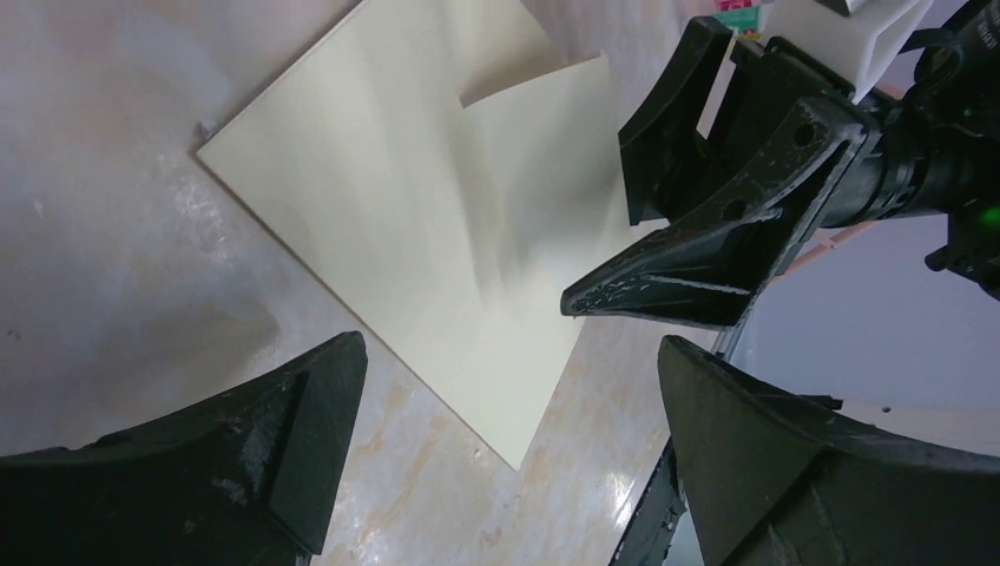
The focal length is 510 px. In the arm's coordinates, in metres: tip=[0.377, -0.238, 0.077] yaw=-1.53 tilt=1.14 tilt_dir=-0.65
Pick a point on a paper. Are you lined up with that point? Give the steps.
Paper: at (348, 156)
Where the gripper would land, going straight down: (371, 327)
Offset right in the image ≈ -0.011 m
Offset up in the image ≈ 0.059 m
Image right, in the arm's axes = (cos(yaw), sin(yaw)) = (cos(-1.53), sin(-1.53)) = (0.041, -0.999)
Image up, in the arm's axes = (-sin(yaw), cos(yaw)) = (0.999, 0.041)
Move = offset right * image right + offset up * image up = -0.011 * (0.041, -0.999) + 0.059 * (0.999, 0.041) = (0.058, 0.013) m
New position = tip + move = (0.377, -0.238) + (0.058, 0.013) = (0.435, -0.225) m
Length of the move = sqrt(0.058^2 + 0.013^2) = 0.059 m
Lined up (within 0.02 m)? 0.059 >= 0.02, so no
